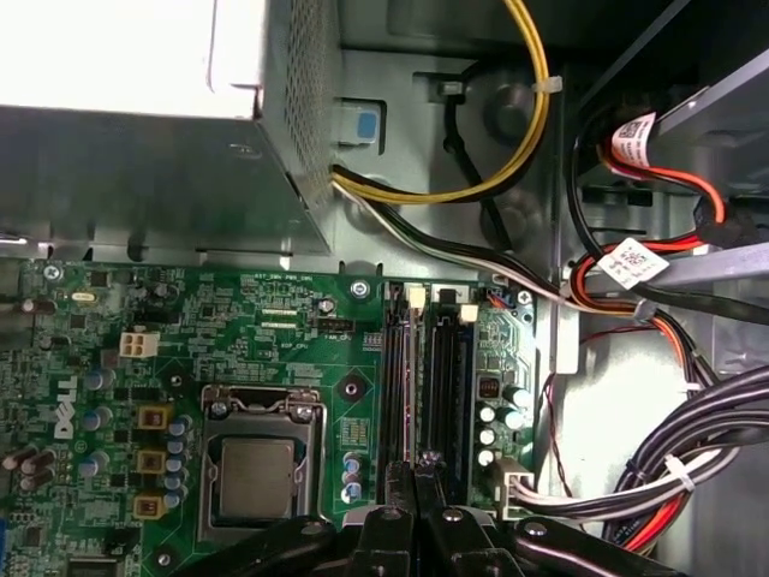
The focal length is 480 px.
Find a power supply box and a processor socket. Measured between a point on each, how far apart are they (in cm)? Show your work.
Power supply box: at (121, 73), depth: about 6.7 cm
Processor socket: at (255, 471), depth: about 19.8 cm
Difference in the image plane: about 10.6 cm
Depth difference = 19.8 - 6.7 = 13.1 cm
Distance = sqrt(difference in the image plane^2 + depth difference^2) = sqrt(10.6^2 + 13.1^2) = 16.9 cm
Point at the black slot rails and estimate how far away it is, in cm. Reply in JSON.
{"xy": [447, 374], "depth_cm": 19.8}
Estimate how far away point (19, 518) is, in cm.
19.8
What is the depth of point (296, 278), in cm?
20.8
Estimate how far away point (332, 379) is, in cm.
20.7
